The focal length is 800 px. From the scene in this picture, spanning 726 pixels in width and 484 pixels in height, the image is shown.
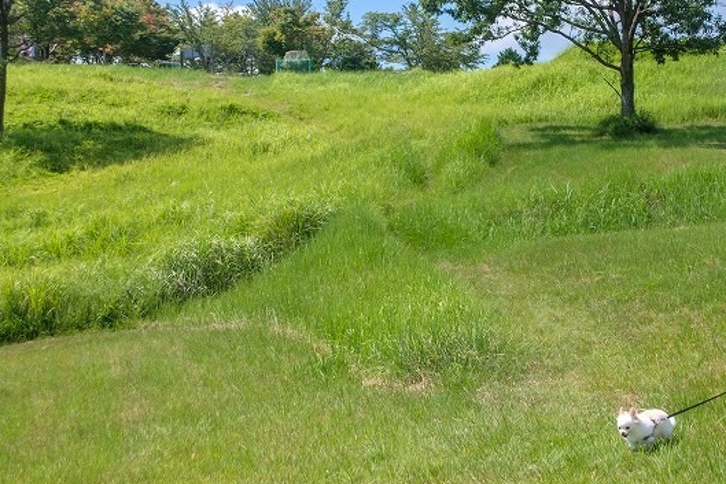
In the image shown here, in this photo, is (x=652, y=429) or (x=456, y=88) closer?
(x=652, y=429)

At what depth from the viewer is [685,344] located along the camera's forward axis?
792 centimetres

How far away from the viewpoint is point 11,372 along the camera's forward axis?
989 cm

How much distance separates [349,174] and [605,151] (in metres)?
6.50

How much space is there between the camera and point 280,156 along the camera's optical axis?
23640 millimetres

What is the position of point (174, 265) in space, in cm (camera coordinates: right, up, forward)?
(-318, -39, 1349)

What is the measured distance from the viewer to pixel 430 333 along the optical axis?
8.52m

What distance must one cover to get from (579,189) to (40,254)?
35.5 ft

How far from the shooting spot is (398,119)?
30.2m

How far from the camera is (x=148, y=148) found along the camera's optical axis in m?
26.0

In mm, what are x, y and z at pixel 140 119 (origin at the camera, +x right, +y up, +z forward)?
(-8472, 4654, 30143)

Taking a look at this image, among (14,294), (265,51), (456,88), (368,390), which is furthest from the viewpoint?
(265,51)

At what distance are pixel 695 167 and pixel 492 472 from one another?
13.3 meters

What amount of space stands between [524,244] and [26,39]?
69.5 feet

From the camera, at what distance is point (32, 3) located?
2629 centimetres

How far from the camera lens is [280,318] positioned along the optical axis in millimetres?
11289

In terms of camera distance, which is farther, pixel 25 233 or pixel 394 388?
pixel 25 233

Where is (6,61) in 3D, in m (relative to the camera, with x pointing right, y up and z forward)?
(-11.94, 6.06, 26.28)

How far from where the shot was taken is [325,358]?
9.11m

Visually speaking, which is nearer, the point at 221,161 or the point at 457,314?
the point at 457,314

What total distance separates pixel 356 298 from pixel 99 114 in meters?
22.4

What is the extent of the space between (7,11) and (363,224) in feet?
60.2

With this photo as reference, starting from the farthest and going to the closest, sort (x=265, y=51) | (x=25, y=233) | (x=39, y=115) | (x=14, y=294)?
(x=265, y=51)
(x=39, y=115)
(x=25, y=233)
(x=14, y=294)
